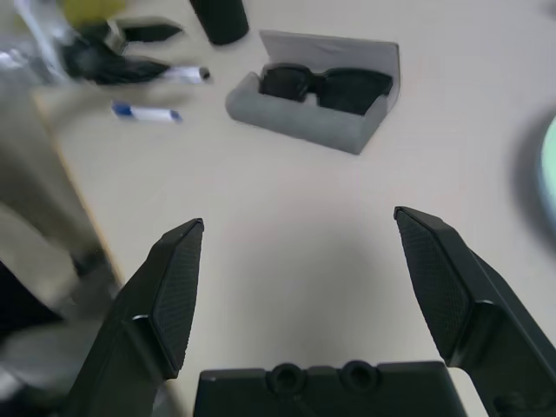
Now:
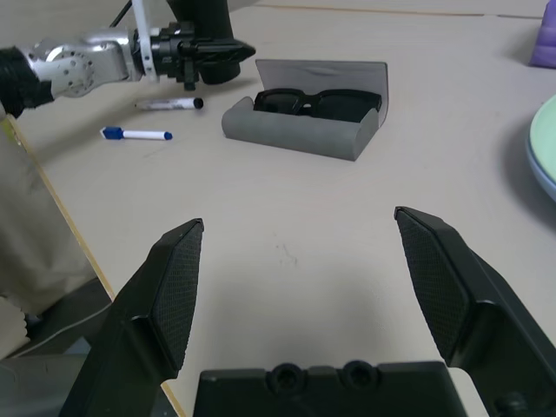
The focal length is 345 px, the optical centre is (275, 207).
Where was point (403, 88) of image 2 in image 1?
[423, 61]
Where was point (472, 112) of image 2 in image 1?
[493, 98]
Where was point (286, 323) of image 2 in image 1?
[274, 329]
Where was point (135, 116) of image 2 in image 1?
[142, 88]
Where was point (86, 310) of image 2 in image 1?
hidden
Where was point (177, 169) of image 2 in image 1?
[182, 155]
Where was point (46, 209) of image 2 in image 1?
hidden
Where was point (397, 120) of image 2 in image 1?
[409, 105]
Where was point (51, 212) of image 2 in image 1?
hidden
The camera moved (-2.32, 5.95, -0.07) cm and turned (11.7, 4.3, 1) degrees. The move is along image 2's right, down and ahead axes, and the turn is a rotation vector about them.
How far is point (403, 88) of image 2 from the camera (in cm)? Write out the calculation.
Same point in image 1: (423, 61)
Lens distortion: small
With the camera's turn undone = (423, 61) rotated by (-11.7, -4.3, -1) degrees = (384, 139)
Disparity in y = 139 - 88 = 51 px
Pixels from centre = 139 - 207 = -68 px
Depth = (focal length * move down - pixels from centre * move ahead) / disparity = (345 * 5.95 - (-68) * (-0.07)) / 51 = (2052.75 - 4.76) / 51 = 2047.99 / 51 = 40.2 cm
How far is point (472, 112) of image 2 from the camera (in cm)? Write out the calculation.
Same point in image 1: (493, 98)
Lens distortion: small
With the camera's turn undone = (493, 98) rotated by (-11.7, -4.3, -1) degrees = (449, 171)
Disparity in y = 171 - 112 = 59 px
Pixels from centre = 171 - 207 = -36 px
Depth = (focal length * move down - pixels from centre * move ahead) / disparity = (345 * 5.95 - (-36) * (-0.07)) / 59 = (2052.75 - 2.52) / 59 = 2050.23 / 59 = 34.7 cm
